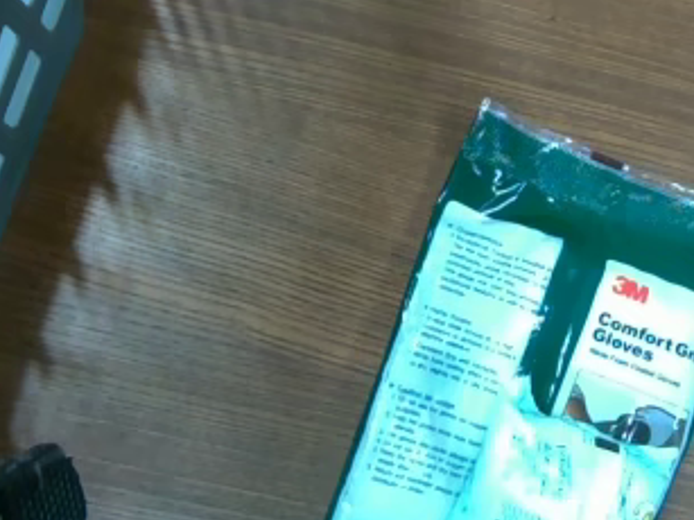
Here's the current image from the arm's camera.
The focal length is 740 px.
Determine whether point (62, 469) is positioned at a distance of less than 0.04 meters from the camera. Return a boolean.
False
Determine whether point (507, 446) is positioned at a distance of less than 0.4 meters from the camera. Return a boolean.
True
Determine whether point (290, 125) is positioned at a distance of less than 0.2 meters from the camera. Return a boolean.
False
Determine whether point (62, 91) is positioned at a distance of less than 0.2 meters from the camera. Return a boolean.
False
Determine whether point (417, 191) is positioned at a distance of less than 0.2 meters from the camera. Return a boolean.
False
